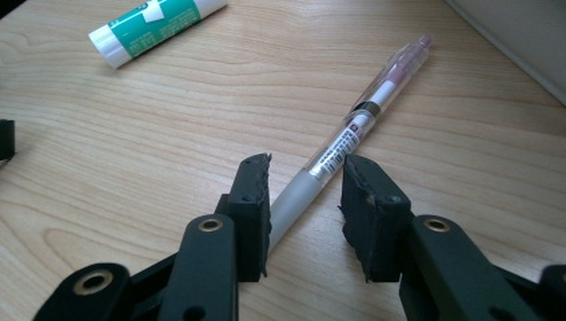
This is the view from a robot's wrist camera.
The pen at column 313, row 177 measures 1.1cm across.
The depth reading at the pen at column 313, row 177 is 11.6cm.
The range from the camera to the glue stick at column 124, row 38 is 18.6cm.
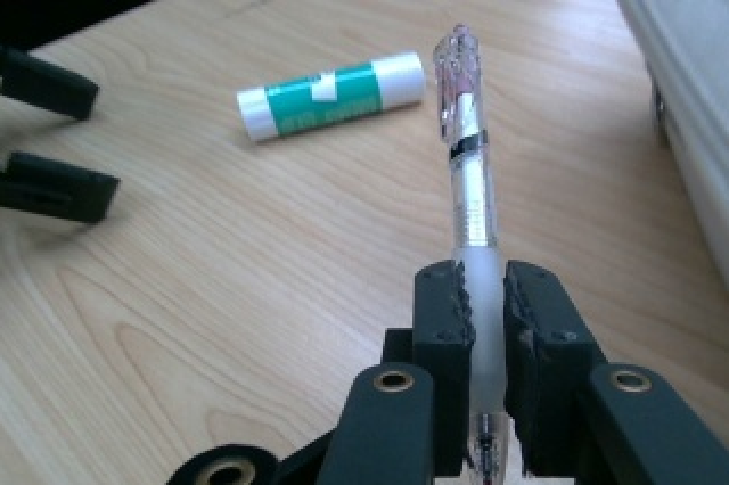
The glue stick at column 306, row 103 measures 2.6cm across.
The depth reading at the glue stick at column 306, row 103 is 24.9cm.
